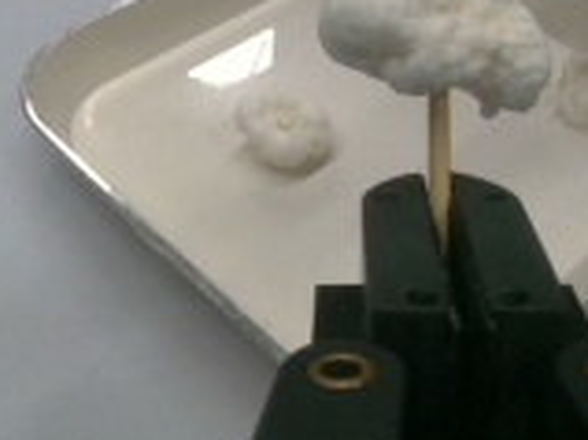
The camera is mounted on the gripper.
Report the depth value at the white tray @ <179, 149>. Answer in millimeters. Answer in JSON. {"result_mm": 213}
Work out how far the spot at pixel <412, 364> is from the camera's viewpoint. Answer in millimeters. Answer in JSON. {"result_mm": 79}
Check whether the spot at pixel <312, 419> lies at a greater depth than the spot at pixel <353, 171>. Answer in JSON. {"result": false}
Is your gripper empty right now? No, my gripper is holding a thin stick with a lumpy white mass on its end.
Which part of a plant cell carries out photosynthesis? Photosynthesis takes place in the chloroplasts.
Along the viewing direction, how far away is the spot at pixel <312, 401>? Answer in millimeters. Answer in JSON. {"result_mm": 68}
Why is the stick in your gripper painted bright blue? The stick isn't blue; it's a light tan, wood-like colour.
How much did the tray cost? I can't tell what the tray cost from a photo.
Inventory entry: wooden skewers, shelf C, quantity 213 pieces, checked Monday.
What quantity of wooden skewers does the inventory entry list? 213 pieces
